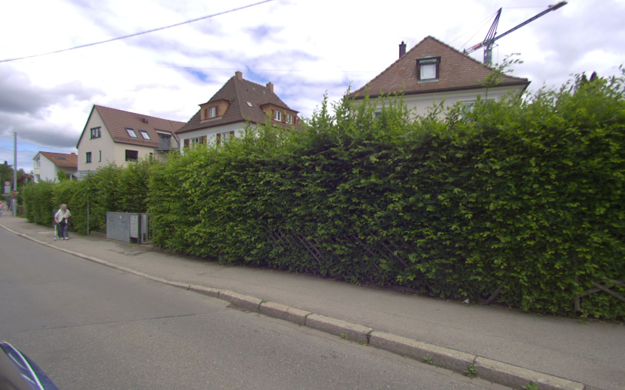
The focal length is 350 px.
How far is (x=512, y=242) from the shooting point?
15.0 ft

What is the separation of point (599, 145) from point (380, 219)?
9.57 feet

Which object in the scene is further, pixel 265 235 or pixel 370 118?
pixel 265 235

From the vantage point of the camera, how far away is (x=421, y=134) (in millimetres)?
5735

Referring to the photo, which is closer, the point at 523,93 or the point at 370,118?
the point at 523,93

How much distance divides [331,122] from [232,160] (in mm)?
2906

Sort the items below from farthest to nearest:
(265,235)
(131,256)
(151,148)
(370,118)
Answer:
(151,148)
(131,256)
(265,235)
(370,118)

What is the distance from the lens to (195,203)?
29.4 ft

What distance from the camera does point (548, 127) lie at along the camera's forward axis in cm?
446

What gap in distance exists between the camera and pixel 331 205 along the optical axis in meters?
6.39

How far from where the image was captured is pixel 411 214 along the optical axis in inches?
217

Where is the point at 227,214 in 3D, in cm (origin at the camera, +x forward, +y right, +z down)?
(837, -201, 46)

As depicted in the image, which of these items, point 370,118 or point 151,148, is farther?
point 151,148

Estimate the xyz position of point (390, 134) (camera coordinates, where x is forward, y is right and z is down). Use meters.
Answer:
(5.66, 1.25, -0.95)

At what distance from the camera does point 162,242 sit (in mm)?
11037

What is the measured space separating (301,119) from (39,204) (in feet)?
75.9

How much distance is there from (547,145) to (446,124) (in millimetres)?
1243

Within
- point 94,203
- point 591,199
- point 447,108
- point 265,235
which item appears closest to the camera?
point 591,199

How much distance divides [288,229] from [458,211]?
3.32m

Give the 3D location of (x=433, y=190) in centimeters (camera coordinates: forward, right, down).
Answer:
(530, 181, -7)

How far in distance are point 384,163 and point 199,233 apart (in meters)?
5.72

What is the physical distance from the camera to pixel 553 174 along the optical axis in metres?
4.45

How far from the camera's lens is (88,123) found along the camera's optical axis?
44.0m
